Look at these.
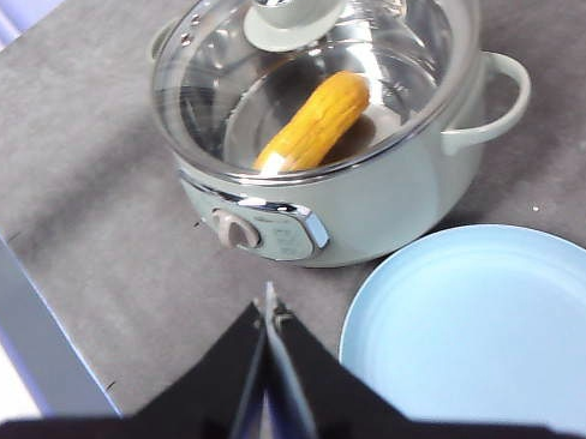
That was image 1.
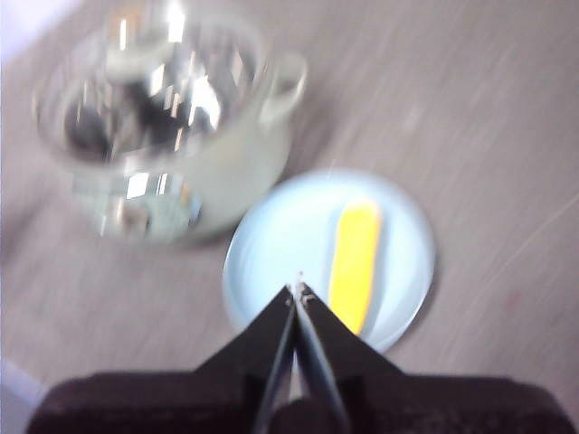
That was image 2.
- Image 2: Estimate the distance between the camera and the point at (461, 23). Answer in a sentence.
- The point at (461, 23) lies at roughly 61.8 cm from the camera.
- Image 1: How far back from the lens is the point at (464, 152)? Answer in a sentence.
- The photo places the point at (464, 152) at a depth of 36.7 cm.
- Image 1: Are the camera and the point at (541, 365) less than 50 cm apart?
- yes
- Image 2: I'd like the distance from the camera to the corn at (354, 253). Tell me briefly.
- The depth at the corn at (354, 253) is 37.7 cm.
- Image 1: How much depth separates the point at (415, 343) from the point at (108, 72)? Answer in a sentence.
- The distance from the camera to the point at (108, 72) minus the distance to the point at (415, 343) comes out to 27.3 cm.
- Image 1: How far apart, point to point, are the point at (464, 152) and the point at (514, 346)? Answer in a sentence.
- From the point at (464, 152) to the point at (514, 346) it is 13.5 cm.
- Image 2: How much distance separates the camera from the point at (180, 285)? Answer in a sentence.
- Looking through the camera, the point at (180, 285) is about 43.1 cm away.
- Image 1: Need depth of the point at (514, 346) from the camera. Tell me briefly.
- The depth of the point at (514, 346) is 37.4 cm.
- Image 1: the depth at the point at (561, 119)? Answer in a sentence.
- The distance between the camera and the point at (561, 119) comes out to 46.4 cm.
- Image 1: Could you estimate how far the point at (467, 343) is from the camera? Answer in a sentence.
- The z-distance from the camera to the point at (467, 343) is 38.3 cm.
